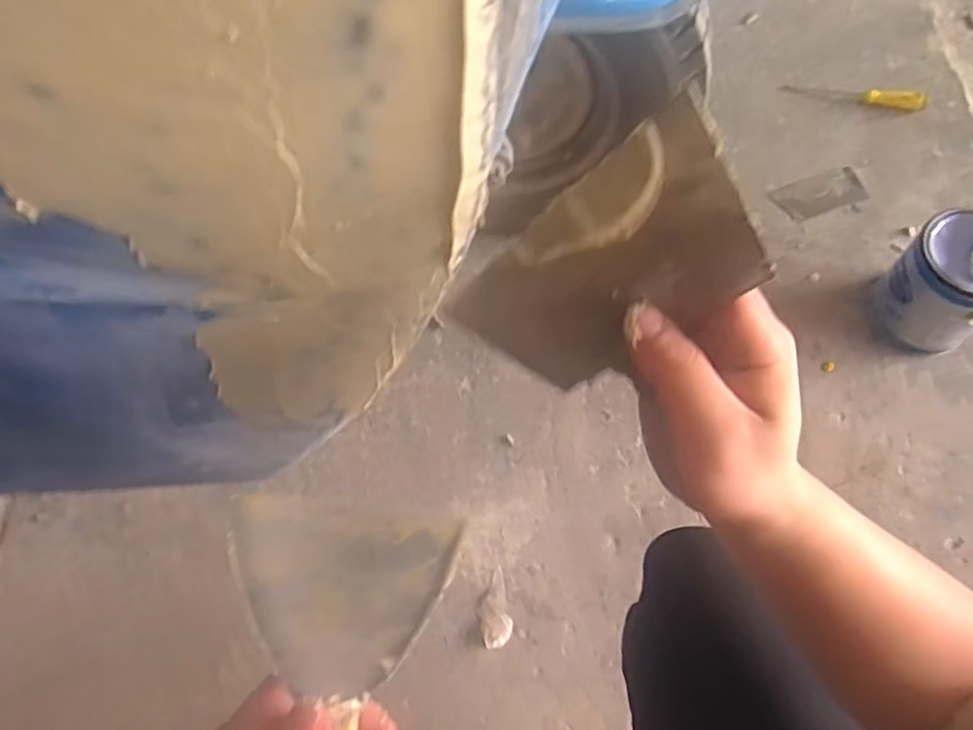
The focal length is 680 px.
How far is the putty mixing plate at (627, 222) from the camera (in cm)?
26.7
